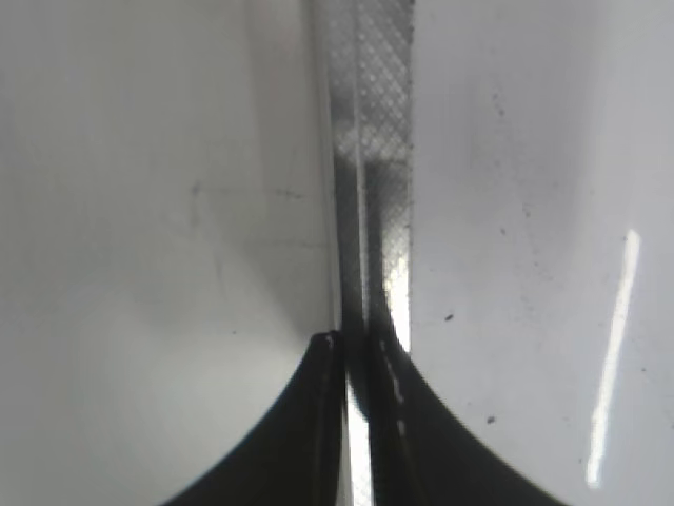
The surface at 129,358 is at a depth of 11.7 centimeters.
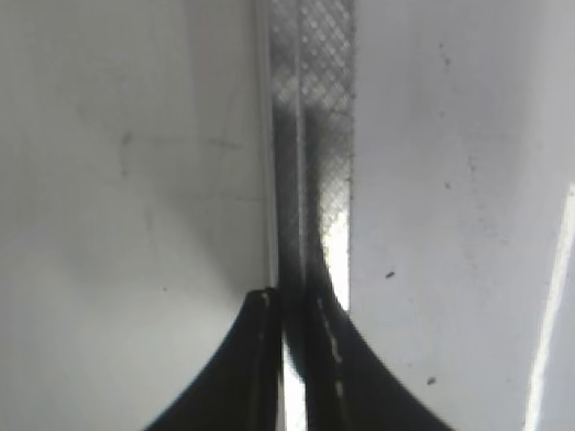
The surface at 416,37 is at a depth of 9.4 centimeters.
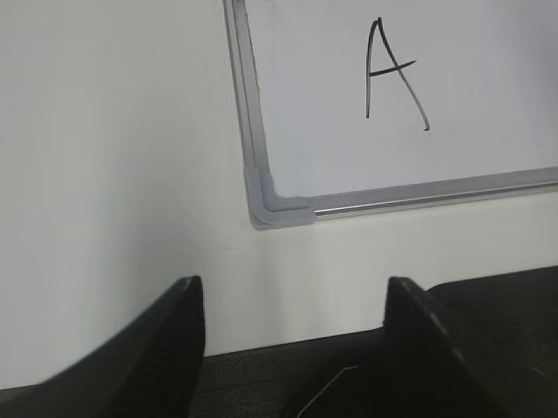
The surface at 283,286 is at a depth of 31.0 centimeters.
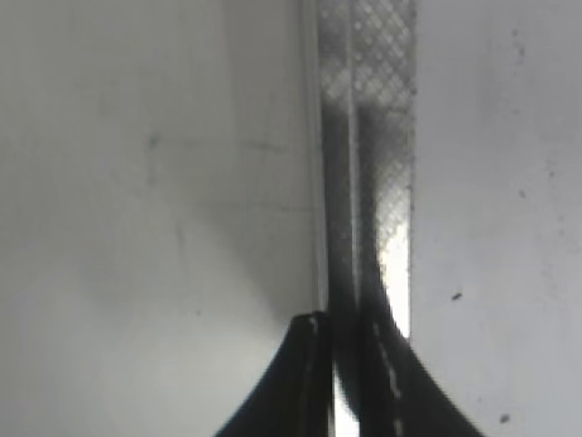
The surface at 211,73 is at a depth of 9.5 centimeters.
